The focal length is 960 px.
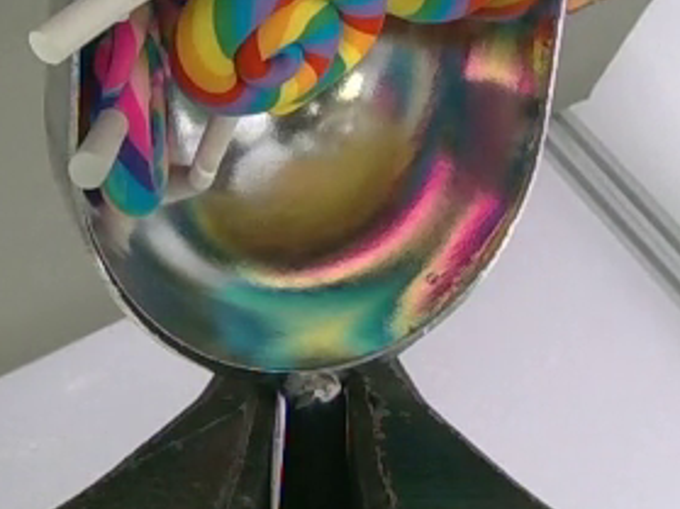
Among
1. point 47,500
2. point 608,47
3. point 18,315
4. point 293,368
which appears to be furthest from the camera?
point 608,47

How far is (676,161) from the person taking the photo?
73.0 centimetres

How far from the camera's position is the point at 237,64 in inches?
4.35

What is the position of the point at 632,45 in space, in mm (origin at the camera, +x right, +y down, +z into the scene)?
(223, -160, 720)

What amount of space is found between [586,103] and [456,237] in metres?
0.69

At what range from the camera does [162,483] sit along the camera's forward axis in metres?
0.09

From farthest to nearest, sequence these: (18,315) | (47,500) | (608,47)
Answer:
(608,47) → (47,500) → (18,315)

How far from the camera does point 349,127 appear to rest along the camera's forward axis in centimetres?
12.4

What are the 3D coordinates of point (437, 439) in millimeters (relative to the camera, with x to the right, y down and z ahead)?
(10, 19, 98)

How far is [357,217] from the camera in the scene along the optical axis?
0.12 meters

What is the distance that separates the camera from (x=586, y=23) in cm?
64.6

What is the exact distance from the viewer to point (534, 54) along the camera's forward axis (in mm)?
121

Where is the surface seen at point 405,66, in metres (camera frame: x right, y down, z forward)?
(0.009, -0.025, 0.124)

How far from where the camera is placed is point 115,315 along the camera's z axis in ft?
1.87

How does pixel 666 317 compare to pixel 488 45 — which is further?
pixel 666 317

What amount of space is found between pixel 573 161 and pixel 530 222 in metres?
0.08

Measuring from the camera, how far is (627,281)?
732 millimetres

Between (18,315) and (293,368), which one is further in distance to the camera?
(18,315)

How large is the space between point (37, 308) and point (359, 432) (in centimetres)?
42.8

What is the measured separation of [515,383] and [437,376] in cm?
5.4

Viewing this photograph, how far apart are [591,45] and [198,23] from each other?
621 millimetres

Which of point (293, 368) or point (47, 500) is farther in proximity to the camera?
point (47, 500)

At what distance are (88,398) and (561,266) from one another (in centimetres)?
36.0
